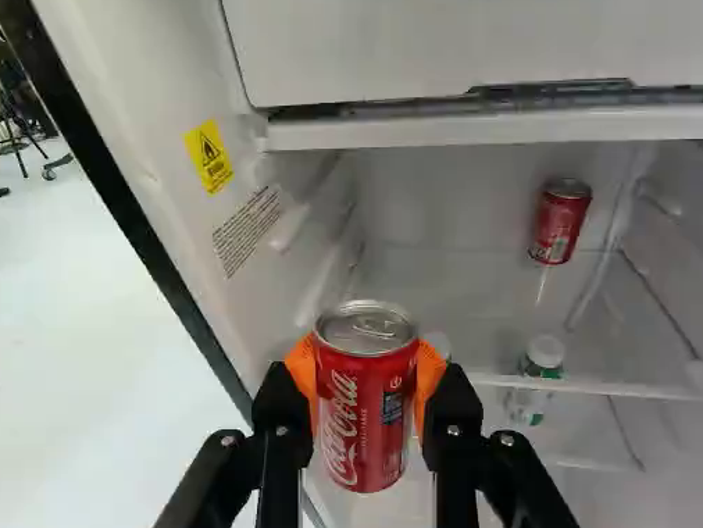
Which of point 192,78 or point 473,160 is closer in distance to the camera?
point 192,78

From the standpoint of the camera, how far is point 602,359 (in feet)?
1.562

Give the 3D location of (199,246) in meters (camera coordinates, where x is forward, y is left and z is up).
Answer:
(0.186, 0.082, 0.008)

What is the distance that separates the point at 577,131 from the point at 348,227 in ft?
1.000

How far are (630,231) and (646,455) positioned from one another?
0.290 metres

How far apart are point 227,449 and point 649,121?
258mm

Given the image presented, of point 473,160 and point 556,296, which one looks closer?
point 473,160

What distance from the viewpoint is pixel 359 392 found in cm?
13.3

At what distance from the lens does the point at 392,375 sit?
0.133 m

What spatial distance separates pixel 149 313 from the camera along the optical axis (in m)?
1.073

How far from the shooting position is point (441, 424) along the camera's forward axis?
0.407 ft

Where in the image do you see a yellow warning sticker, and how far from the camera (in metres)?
(209,156), 0.193 metres

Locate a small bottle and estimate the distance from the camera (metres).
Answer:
(542, 361), 0.377 metres

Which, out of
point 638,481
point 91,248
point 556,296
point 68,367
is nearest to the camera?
point 638,481

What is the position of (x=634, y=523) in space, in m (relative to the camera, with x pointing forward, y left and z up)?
(0.358, -0.352, -0.322)

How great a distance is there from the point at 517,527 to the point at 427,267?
484 mm

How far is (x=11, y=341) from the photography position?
1032 mm

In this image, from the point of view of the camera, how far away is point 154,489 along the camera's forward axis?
0.624 metres

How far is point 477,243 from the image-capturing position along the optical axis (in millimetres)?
528
